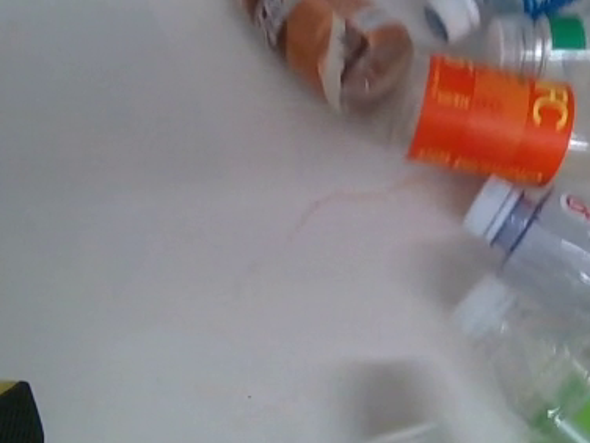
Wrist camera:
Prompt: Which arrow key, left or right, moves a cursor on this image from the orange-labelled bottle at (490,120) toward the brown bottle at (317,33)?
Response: left

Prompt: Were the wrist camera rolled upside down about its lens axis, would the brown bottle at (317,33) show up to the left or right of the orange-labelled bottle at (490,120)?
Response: right

